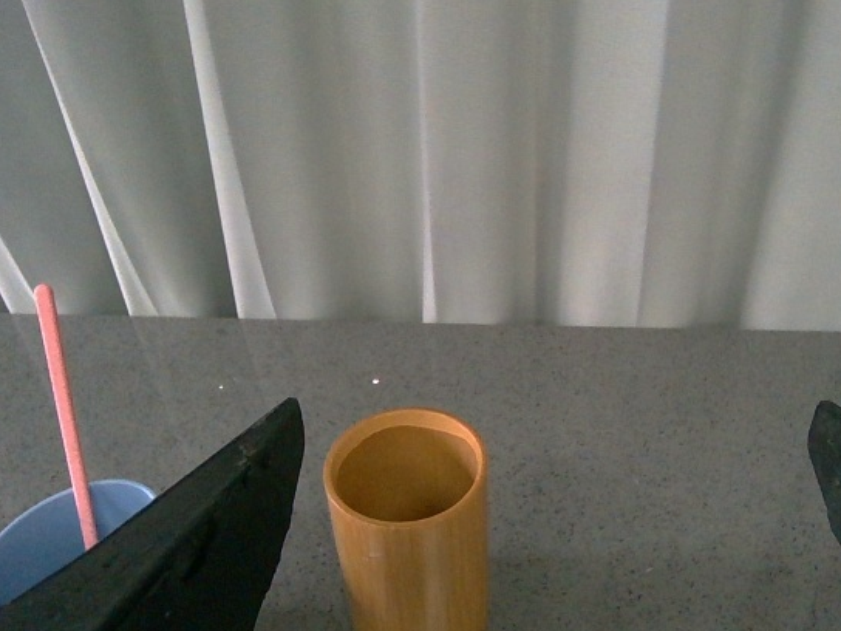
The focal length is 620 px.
Quick check: fingertips to the blue cup, along the approach axis, how far in inches? Format: JSON Answer: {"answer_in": 5}
what sideways move puts the gripper in line with the blue cup in inches? Format: JSON Count left as positive. Answer: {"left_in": 10}
